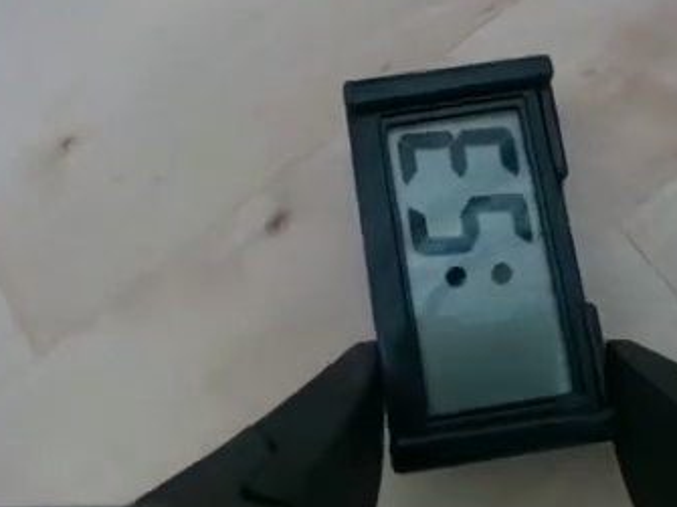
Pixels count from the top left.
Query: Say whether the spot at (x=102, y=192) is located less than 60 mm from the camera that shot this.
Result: No.
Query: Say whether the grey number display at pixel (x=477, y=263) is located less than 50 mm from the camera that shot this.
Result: No.
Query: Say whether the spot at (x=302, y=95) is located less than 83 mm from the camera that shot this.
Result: No.
